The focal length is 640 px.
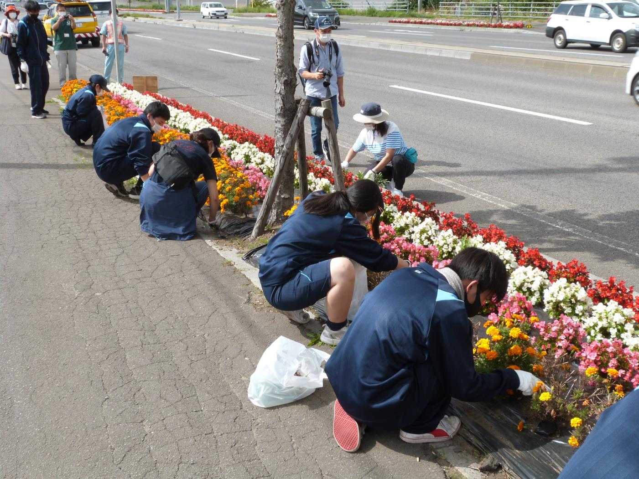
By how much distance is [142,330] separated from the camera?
4582 mm

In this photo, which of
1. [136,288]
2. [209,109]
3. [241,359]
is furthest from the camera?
[209,109]

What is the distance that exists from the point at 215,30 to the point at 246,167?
105 ft

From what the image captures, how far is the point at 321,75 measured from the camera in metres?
8.38

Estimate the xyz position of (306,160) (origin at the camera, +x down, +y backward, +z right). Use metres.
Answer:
(-0.76, -6.13, -0.13)

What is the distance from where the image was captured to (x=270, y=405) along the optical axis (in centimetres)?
375

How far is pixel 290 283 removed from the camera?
420 cm

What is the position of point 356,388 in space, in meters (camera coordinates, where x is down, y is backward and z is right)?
(0.76, -3.24, 0.19)

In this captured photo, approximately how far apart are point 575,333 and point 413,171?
14.2ft

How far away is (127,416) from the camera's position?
3.63m

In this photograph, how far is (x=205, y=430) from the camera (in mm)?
3527

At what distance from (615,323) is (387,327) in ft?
5.63

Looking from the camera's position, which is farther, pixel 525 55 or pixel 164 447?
pixel 525 55

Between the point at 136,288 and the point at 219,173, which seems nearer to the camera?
the point at 136,288

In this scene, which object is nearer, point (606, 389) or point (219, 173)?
point (606, 389)

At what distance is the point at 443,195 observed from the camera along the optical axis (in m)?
7.65

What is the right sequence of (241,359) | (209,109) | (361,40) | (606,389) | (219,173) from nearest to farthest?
(606,389), (241,359), (219,173), (209,109), (361,40)

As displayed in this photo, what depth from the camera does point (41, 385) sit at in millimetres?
3902

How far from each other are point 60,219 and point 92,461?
420 centimetres

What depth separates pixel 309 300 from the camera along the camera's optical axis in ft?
13.7

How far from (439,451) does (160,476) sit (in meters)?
1.43

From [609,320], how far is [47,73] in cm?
1142

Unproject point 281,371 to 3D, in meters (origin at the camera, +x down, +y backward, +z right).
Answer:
(0.78, -3.76, -0.22)
